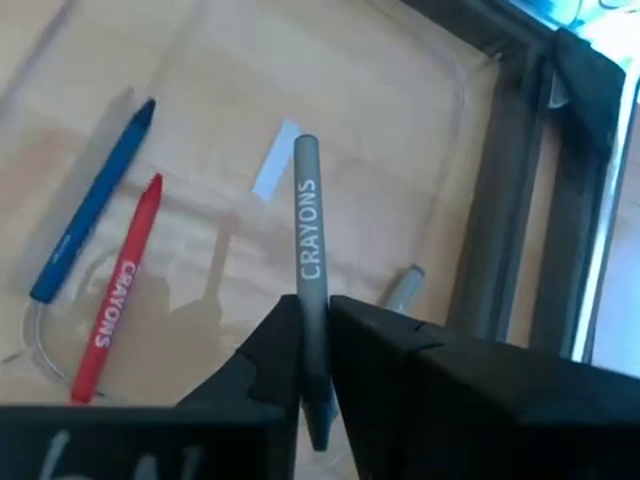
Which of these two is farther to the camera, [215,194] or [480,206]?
[480,206]

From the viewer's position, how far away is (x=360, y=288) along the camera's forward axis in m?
0.208

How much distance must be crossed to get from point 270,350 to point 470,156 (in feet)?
0.677

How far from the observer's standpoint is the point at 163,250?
17.1 cm

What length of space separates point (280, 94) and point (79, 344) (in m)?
0.137

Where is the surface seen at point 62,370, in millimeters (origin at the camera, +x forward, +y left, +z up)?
(151, 94, -48)

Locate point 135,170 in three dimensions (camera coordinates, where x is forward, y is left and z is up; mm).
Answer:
(170, 75, 28)

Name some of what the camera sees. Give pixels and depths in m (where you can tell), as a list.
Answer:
- blue crayon [94, 200]: 0.160 m
- grey crayon [308, 254]: 0.107 m
- clear bin [250, 80]
- red crayon [118, 288]: 0.159 m

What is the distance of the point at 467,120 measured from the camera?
250 mm

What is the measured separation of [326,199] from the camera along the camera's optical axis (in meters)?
0.205

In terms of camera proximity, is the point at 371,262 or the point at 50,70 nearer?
the point at 50,70

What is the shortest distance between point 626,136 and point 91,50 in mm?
299

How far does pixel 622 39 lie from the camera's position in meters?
0.285

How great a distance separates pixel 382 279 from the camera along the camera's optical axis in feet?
0.700

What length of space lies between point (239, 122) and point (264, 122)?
0.039 ft

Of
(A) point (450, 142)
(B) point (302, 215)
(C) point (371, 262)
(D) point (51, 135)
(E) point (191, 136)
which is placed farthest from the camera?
(A) point (450, 142)

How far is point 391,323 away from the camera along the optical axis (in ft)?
0.281

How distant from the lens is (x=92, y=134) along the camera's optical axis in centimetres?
16.5
